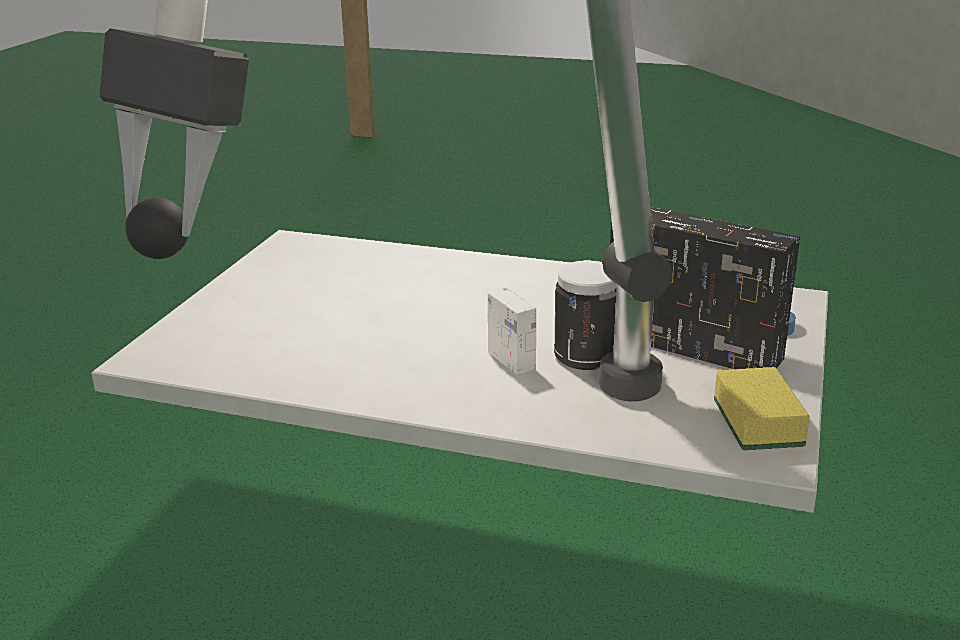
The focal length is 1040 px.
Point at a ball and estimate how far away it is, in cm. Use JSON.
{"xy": [155, 228], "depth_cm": 93.8}
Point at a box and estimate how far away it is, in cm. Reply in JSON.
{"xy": [512, 330], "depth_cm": 126.8}
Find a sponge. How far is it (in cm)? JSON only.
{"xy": [761, 409], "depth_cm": 113.1}
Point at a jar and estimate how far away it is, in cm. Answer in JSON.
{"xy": [584, 315], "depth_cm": 125.6}
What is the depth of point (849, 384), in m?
2.527
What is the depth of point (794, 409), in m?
1.130
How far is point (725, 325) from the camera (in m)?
1.273
